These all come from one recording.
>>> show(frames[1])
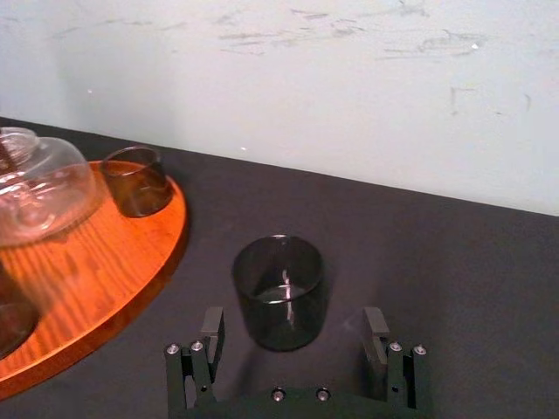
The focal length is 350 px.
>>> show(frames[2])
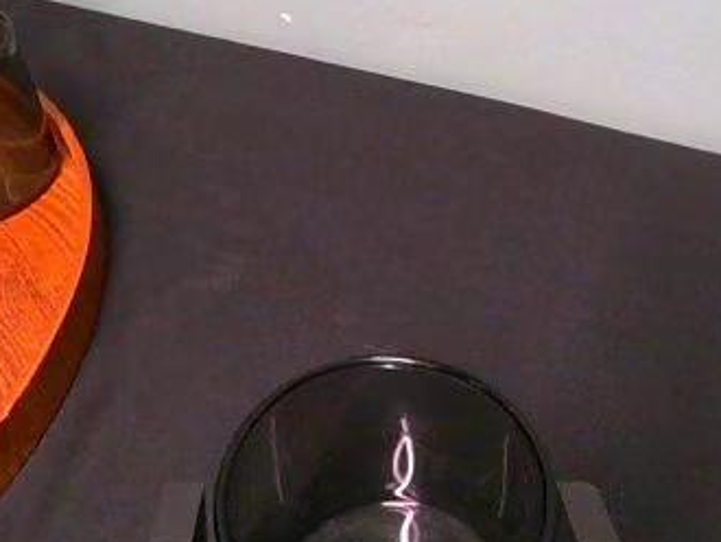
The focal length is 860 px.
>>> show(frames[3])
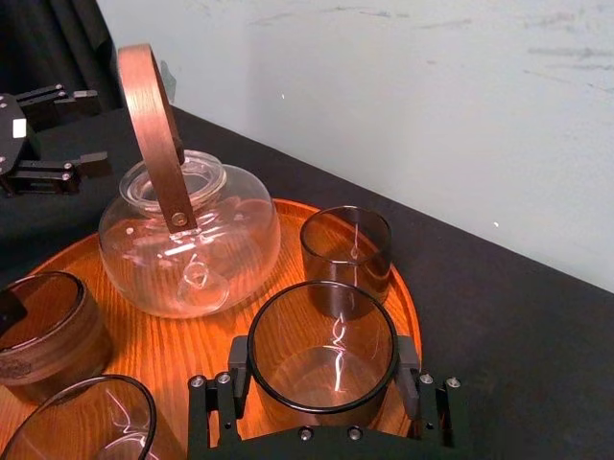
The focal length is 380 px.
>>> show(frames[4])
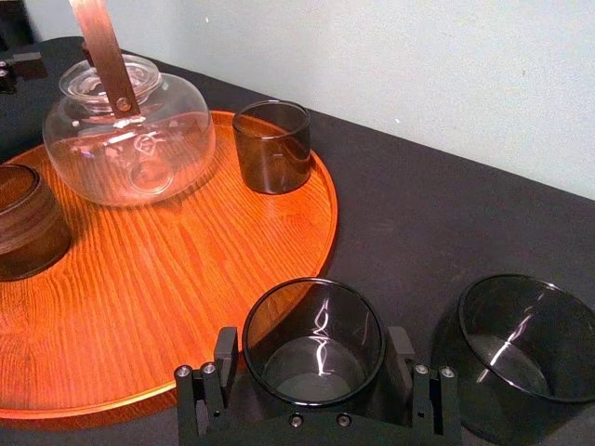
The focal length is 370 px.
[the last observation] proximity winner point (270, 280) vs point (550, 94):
Point (270, 280).
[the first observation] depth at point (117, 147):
573 mm.
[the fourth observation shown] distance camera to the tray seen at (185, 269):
269 mm.
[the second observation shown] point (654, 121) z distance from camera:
342 mm.
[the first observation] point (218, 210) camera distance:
398 mm.
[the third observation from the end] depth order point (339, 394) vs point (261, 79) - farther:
Point (261, 79).
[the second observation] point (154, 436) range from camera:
249 mm.
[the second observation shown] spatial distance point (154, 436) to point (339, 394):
82 mm.
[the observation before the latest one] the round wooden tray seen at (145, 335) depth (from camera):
286 mm.
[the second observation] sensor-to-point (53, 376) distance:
256 mm.
